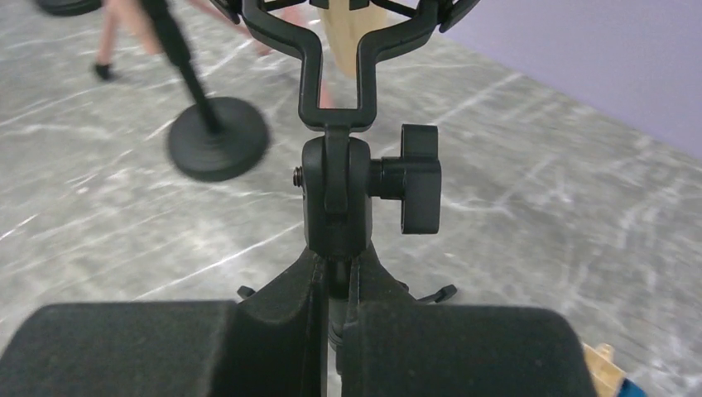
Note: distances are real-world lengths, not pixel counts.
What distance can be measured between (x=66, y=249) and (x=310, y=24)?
15.71 inches

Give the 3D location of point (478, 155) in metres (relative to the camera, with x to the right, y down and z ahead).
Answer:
(0.132, -0.044, 0.389)

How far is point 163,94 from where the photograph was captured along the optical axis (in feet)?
1.419

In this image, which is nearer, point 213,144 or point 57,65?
point 213,144

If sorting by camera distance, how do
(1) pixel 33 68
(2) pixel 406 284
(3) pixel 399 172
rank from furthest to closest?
1. (1) pixel 33 68
2. (2) pixel 406 284
3. (3) pixel 399 172

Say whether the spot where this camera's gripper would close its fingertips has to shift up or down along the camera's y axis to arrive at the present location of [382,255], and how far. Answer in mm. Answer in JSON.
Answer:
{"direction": "down", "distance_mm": 35}

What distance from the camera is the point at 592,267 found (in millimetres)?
325

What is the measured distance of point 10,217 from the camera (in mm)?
346

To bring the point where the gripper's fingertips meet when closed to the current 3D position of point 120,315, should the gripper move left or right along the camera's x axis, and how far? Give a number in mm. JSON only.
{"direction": "left", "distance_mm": 16}

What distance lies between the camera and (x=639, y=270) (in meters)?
0.324

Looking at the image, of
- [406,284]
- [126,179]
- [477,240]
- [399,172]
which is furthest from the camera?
[126,179]

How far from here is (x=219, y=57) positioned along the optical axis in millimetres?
468

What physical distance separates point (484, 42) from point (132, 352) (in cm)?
52.0

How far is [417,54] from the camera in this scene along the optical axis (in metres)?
0.476

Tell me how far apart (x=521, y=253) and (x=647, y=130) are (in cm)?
23.4

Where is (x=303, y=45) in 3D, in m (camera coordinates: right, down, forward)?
(-0.017, -0.047, 0.110)

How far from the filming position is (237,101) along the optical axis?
0.407 metres

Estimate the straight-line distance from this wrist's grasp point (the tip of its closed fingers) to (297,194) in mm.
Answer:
220

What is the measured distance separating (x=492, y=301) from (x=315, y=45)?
0.274 metres

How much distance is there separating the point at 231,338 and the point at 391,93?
43.1 centimetres

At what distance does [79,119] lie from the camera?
41.1 centimetres

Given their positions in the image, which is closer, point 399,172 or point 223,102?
point 399,172

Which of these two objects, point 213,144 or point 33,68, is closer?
point 213,144

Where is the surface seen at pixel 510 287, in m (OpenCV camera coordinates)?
(0.135, 0.080, 0.315)

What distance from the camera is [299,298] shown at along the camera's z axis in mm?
80

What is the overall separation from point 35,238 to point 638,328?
21.46 inches

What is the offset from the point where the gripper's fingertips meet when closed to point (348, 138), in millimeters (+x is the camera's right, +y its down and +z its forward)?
(3, -35, -49)
